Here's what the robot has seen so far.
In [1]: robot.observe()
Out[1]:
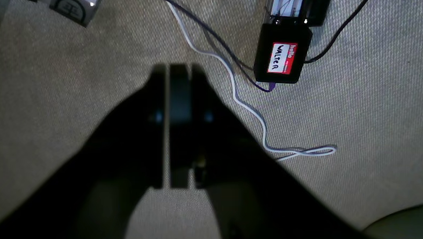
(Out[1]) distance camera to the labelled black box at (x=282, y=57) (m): 0.646
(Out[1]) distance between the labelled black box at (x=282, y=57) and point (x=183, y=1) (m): 0.255
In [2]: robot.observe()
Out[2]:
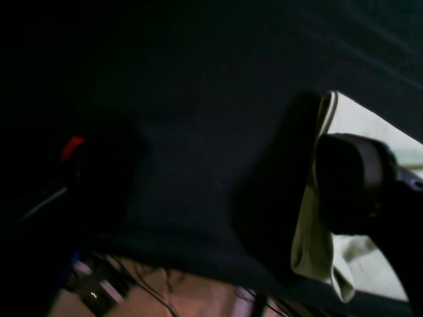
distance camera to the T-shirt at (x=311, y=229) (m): 0.170
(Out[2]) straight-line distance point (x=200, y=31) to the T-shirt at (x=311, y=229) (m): 0.182
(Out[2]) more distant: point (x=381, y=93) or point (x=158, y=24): point (x=381, y=93)
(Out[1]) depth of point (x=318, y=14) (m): 0.594
